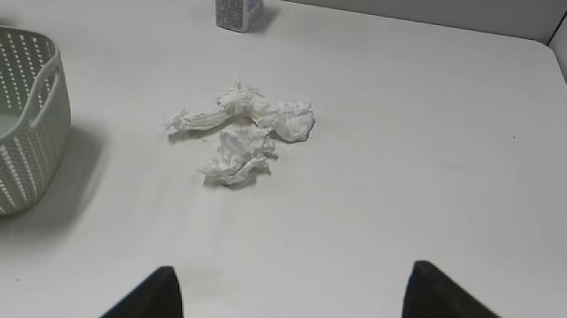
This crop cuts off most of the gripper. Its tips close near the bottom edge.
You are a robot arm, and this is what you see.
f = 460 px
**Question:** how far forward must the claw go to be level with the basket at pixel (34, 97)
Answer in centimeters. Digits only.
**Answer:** 24.3

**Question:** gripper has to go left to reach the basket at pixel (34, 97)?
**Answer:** Yes

